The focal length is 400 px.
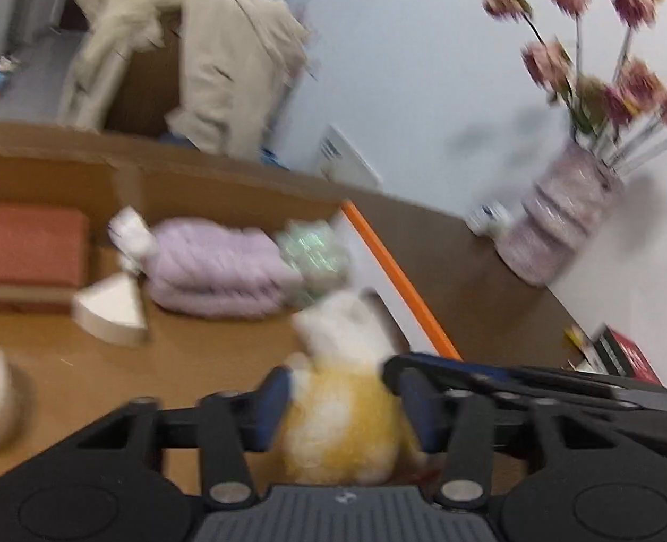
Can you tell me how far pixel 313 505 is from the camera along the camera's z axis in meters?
0.053

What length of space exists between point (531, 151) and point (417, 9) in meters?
0.685

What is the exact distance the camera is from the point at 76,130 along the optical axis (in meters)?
0.354

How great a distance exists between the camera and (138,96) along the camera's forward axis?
76.6 cm

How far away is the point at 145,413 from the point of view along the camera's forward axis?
0.087 metres

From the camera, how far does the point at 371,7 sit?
4.128 feet

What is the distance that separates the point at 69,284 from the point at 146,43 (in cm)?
77.6

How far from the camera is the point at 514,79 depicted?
746 mm

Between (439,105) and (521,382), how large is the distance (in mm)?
961

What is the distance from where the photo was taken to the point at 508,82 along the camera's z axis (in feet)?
2.493

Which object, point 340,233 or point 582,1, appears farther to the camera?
point 582,1

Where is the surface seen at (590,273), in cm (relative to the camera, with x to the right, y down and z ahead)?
(44.7, 0.2, 58.6)

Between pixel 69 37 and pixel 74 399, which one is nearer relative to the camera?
pixel 74 399

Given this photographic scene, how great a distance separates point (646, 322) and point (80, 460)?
0.700 meters

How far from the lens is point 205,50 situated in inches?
30.21

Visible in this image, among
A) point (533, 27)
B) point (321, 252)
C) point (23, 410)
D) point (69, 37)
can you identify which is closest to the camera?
point (23, 410)

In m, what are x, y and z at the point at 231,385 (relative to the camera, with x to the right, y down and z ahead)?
(-0.062, 0.069, 0.226)

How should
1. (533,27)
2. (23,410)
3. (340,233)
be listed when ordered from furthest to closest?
1. (533,27)
2. (340,233)
3. (23,410)

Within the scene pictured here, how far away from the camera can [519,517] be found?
0.151ft

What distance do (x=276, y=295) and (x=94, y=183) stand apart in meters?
0.151

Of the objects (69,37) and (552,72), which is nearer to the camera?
(552,72)

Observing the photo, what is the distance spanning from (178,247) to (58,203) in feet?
0.317

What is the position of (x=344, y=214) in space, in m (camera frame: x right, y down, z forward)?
(0.009, -0.047, 0.325)
